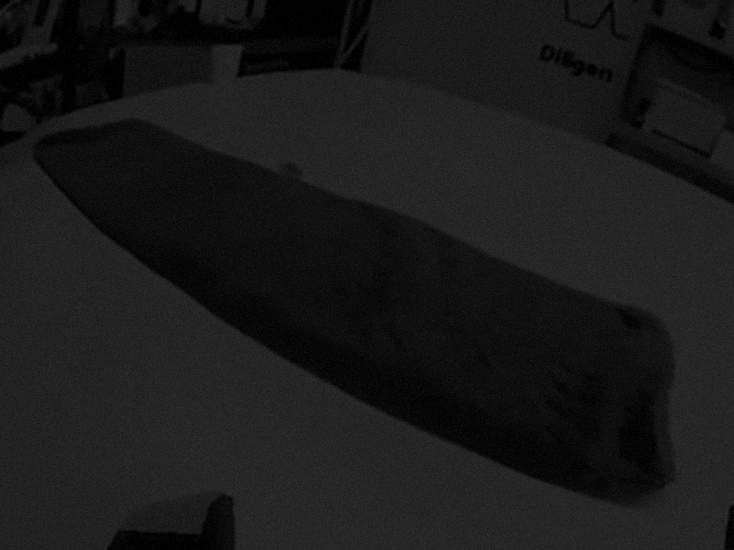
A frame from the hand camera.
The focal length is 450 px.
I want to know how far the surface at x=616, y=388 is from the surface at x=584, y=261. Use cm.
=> 19.4
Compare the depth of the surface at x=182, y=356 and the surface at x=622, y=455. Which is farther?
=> surface at x=182, y=356
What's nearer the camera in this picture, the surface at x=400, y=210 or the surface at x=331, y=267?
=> surface at x=331, y=267
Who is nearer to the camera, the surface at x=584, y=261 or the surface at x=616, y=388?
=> surface at x=616, y=388
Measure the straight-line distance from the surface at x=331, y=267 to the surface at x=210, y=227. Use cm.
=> 10.6
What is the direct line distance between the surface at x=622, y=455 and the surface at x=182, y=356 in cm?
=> 23.5
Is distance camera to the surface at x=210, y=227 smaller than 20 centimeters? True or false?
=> False
